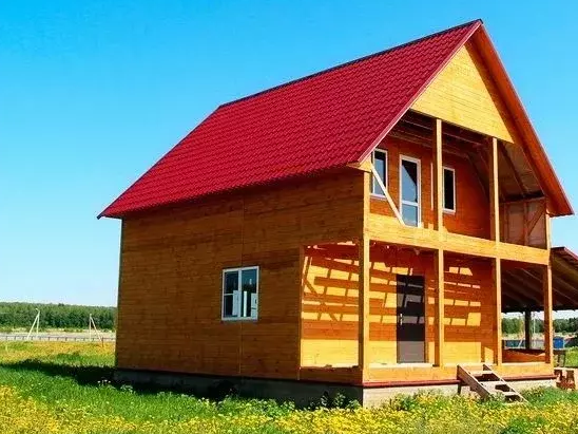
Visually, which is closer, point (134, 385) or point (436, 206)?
point (436, 206)

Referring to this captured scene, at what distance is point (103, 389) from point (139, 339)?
2.81m

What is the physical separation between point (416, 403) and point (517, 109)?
9.10m

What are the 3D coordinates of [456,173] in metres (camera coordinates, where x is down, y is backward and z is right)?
(-1.21, -21.94, 4.65)

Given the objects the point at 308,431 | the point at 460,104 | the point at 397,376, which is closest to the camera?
the point at 308,431

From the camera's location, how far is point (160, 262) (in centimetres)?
2185

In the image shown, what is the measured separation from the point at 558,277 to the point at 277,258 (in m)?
9.42

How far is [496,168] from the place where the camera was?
1942 cm

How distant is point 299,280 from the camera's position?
682 inches

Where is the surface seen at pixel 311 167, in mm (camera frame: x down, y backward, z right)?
(-1062, -17114, 491)

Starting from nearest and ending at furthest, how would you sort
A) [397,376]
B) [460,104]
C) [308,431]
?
[308,431]
[397,376]
[460,104]

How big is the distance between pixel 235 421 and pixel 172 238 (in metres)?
9.60

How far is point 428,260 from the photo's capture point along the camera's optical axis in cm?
2092

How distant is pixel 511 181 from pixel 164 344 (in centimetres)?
1070

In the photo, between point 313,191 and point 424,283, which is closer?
point 313,191

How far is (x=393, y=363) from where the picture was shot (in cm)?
1975

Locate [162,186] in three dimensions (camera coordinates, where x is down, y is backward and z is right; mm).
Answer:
(-857, -22784, -3518)

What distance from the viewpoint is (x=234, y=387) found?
61.1ft

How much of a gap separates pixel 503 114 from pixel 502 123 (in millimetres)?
249

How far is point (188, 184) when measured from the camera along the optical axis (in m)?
21.6

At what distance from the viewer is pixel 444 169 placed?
2155 centimetres

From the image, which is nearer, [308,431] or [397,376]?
[308,431]

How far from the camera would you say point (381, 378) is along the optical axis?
1590 cm
